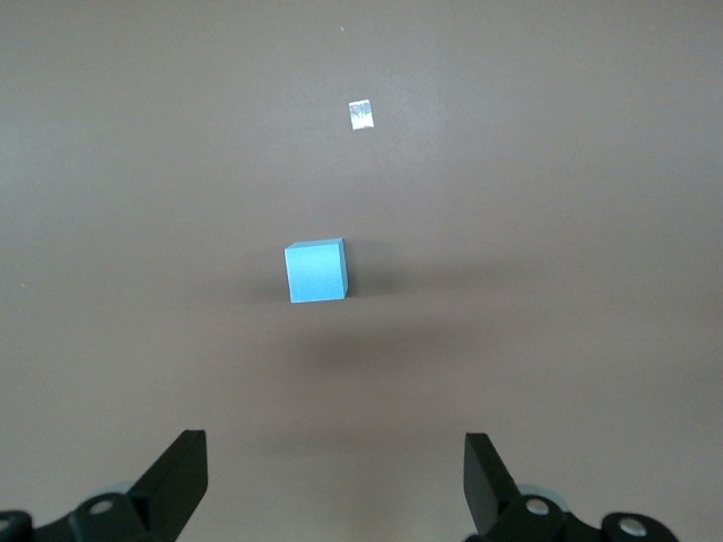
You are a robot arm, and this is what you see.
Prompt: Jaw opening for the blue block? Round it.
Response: 7 cm

